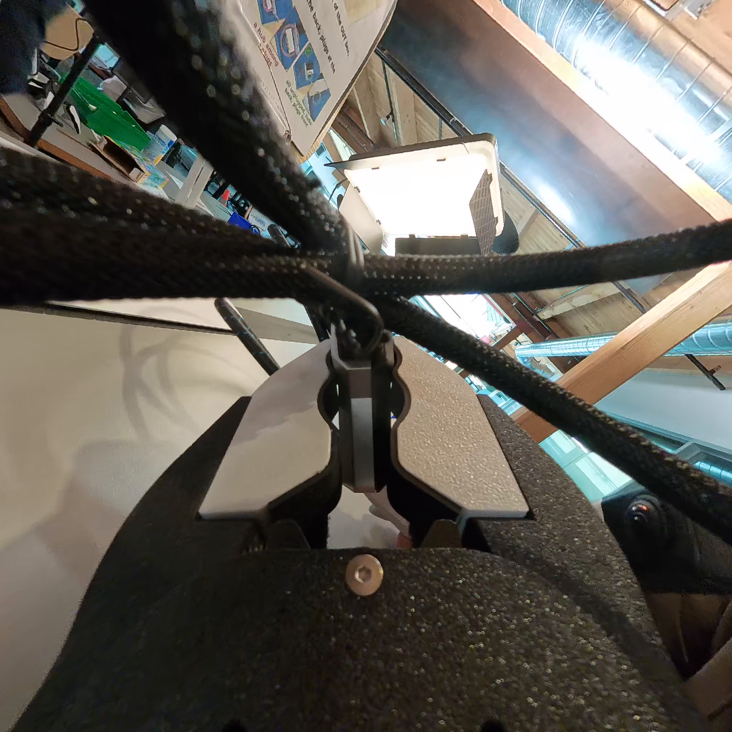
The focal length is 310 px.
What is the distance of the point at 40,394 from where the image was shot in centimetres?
12.7

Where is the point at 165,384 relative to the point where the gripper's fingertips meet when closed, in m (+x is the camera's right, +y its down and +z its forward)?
(-0.120, 0.021, 0.040)

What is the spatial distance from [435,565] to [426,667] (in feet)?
0.042

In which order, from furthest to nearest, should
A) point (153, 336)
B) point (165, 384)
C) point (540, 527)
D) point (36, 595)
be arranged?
point (153, 336) > point (165, 384) > point (36, 595) > point (540, 527)

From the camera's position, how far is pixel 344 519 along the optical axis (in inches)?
9.20

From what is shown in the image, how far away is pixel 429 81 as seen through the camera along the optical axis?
7.139 feet

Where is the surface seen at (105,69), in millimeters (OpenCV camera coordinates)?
(-2059, -2346, 2430)

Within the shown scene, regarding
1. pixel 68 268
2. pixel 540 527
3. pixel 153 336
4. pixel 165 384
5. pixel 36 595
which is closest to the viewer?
pixel 68 268

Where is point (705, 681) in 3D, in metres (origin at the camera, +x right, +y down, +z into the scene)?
(0.264, 0.245, 0.239)

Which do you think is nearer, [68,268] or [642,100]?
[68,268]

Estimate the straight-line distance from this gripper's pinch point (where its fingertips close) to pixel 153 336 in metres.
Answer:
0.155

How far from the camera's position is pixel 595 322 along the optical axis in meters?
4.678

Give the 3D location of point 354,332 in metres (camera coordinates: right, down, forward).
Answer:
(-0.003, -0.009, 0.080)

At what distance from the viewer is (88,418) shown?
13.5 cm

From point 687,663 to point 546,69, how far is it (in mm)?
2789

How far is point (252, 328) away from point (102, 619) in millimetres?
322

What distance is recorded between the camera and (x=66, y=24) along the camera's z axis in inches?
41.86

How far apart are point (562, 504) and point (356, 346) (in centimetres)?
5.9

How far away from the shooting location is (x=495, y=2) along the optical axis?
1.857m

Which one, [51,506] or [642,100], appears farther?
[642,100]

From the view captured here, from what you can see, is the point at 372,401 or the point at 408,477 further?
the point at 372,401

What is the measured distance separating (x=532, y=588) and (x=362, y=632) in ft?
0.089

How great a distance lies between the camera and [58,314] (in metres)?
0.160

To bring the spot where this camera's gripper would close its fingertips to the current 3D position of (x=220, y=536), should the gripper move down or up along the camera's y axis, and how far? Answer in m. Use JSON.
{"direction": "down", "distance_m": 0.042}

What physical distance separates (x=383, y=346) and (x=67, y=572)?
0.403ft

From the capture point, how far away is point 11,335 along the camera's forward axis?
0.133 metres

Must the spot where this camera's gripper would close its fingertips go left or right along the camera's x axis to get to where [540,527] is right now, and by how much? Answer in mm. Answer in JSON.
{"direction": "right", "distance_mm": 35}
